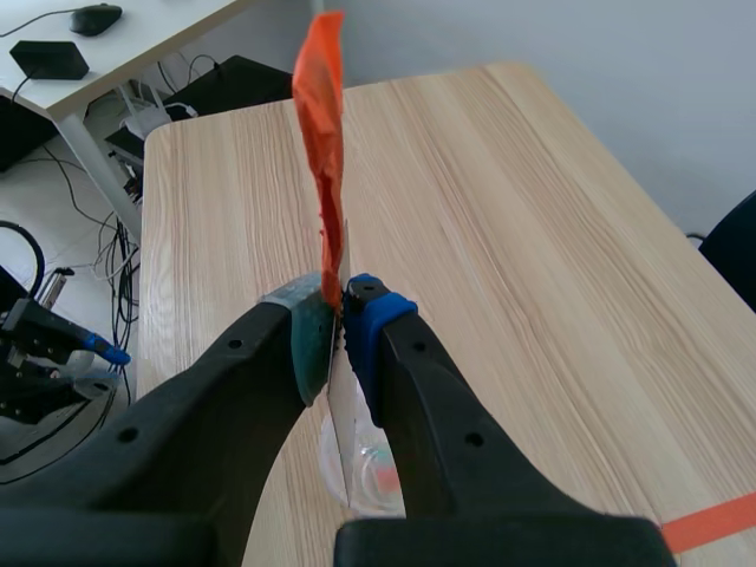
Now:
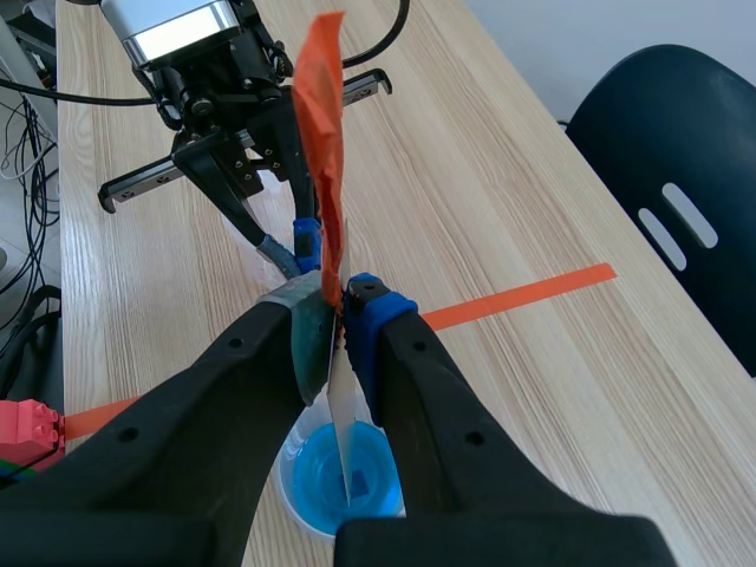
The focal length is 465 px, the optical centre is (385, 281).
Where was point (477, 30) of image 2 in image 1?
[589, 139]
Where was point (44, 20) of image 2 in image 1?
[137, 134]
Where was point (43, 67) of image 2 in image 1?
[133, 176]
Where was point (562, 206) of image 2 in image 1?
[733, 382]
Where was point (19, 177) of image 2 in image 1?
[109, 279]
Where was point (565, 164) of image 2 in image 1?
[726, 319]
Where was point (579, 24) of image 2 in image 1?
[695, 106]
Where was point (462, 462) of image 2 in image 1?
on the gripper
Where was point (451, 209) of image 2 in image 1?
[587, 391]
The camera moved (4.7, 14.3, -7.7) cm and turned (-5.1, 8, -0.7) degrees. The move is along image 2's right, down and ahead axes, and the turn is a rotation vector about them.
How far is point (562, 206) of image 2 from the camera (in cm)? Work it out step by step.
Match in image 1: (733, 382)
Lens distortion: small
Corrected for the turn = (733, 382) rotated by (5.1, -8, 0.7) degrees = (636, 336)
Shift in y = 336 - 206 = 130 px
Pixels from centre = 336 - 281 = 55 px
Depth = (focal length × move down - pixels from centre × move ahead) / shift = (465 × 14.3 - 55 × (-7.7)) / 130 = (6649.5 - (-423.5)) / 130 = 7073 / 130 = 54.4 cm
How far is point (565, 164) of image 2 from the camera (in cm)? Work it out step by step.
Match in image 1: (726, 319)
Lens distortion: small
Corrected for the turn = (726, 319) rotated by (5.1, -8, 0.7) degrees = (634, 279)
Shift in y = 279 - 164 = 115 px
Pixels from centre = 279 - 281 = -2 px
Depth = (focal length × move down - pixels from centre × move ahead) / shift = (465 × 14.3 - (-2) × (-7.7)) / 115 = (6649.5 - 15.4) / 115 = 6634.1 / 115 = 57.7 cm
